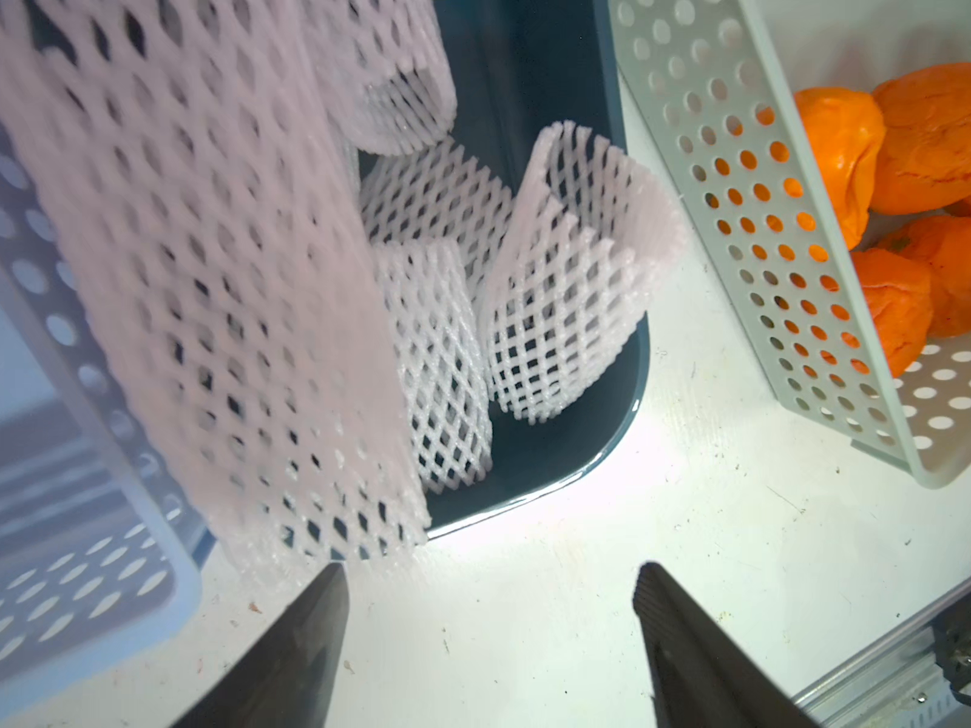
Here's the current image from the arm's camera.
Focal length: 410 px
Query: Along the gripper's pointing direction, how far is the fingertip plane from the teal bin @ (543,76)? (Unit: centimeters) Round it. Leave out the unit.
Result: 14
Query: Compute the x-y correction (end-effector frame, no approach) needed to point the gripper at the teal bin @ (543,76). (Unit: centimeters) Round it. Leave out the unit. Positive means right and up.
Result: (2, 11)
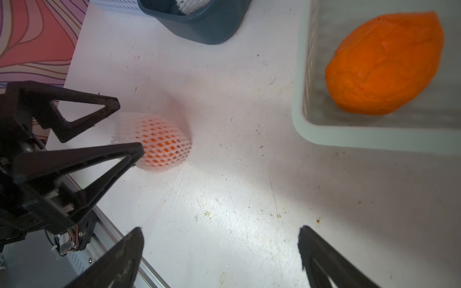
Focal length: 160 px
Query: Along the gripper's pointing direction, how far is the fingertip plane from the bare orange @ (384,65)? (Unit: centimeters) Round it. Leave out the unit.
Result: 6
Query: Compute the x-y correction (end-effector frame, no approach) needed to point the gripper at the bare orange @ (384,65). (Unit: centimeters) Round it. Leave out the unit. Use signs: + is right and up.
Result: (11, 8)
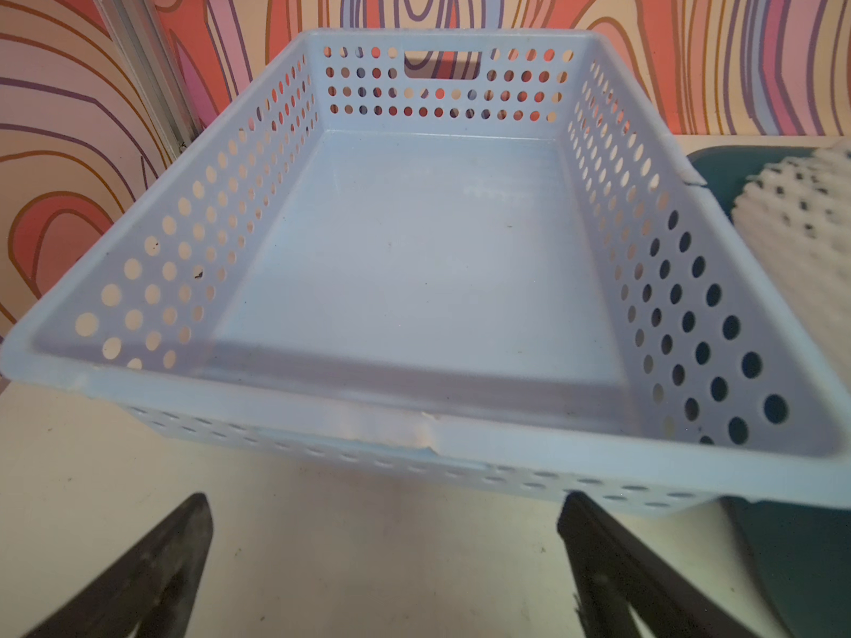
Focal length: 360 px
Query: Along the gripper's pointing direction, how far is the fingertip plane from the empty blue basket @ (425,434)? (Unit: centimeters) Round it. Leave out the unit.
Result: 1
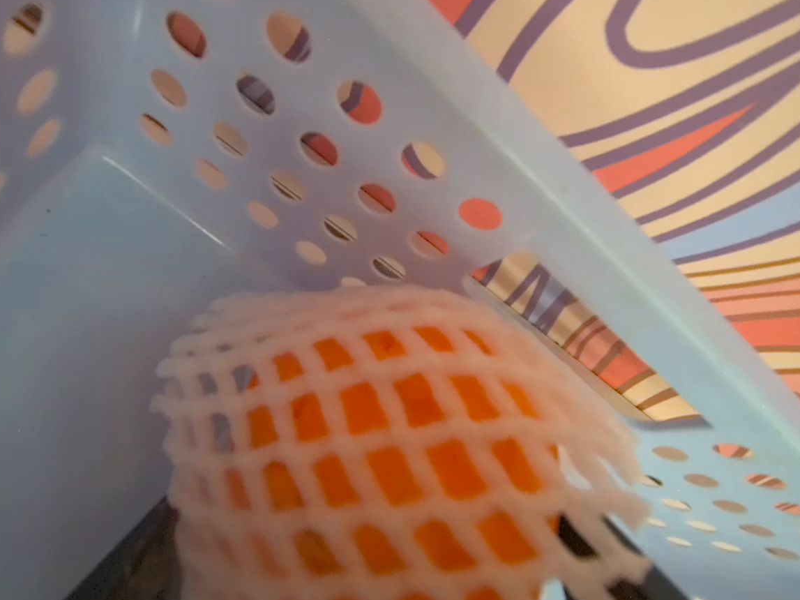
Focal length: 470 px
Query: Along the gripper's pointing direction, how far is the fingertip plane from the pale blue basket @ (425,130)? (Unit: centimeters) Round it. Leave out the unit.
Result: 2
